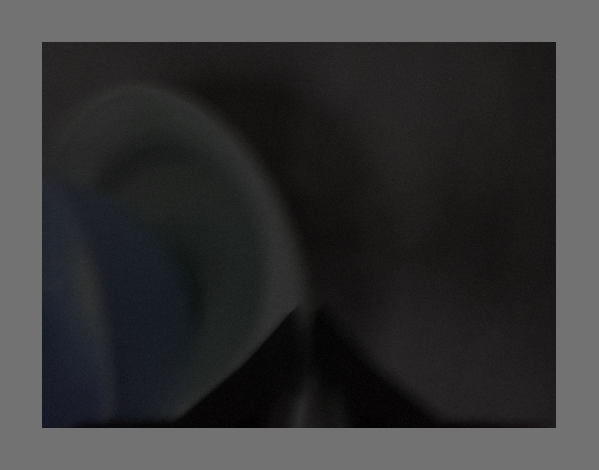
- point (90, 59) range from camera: 23.4 cm
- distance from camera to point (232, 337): 15.1 cm
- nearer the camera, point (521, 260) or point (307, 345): Point (307, 345)
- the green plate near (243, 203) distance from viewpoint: 15.1 cm
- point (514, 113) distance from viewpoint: 13.9 cm
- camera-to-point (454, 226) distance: 14.6 cm
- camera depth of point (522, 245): 13.6 cm
